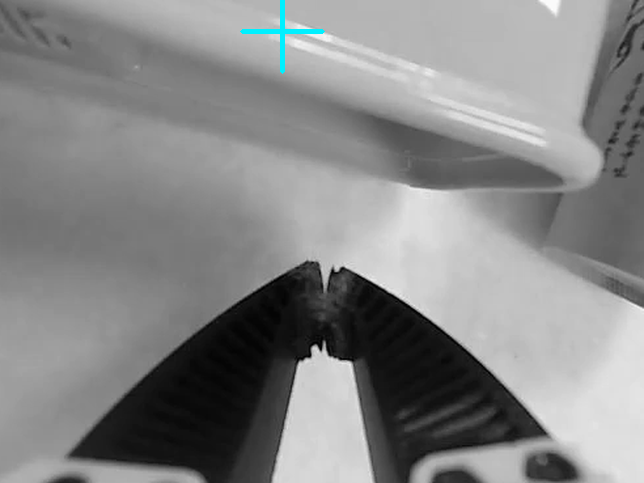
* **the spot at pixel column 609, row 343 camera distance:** 7.9 in
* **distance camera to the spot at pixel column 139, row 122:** 6.8 in
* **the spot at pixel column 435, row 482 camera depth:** 3.2 in
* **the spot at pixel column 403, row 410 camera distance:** 3.8 in
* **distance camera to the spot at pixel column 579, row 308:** 7.8 in
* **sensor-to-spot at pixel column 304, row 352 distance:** 5.0 in
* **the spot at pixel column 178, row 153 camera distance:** 6.8 in
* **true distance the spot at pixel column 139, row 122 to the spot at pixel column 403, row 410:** 4.6 in
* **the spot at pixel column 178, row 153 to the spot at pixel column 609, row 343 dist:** 6.2 in
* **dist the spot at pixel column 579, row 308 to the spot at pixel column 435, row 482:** 5.5 in
